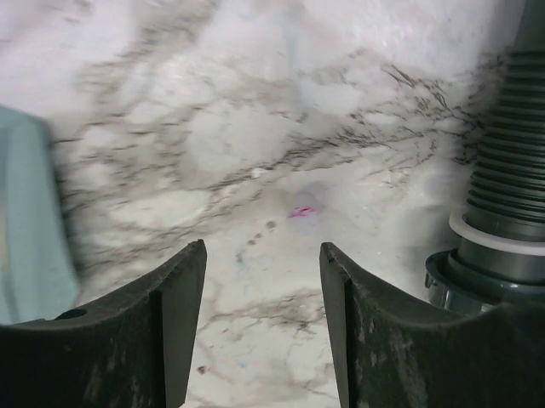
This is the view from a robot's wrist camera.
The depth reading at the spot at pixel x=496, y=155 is 6.3 inches.
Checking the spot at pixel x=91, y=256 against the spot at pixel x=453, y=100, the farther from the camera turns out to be the spot at pixel x=91, y=256.
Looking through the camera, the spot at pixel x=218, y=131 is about 8.0 inches away.
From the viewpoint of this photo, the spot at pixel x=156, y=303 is 3.5 inches away.
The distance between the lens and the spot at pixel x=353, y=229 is 8.6 inches.
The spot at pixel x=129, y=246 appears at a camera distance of 9.7 inches.
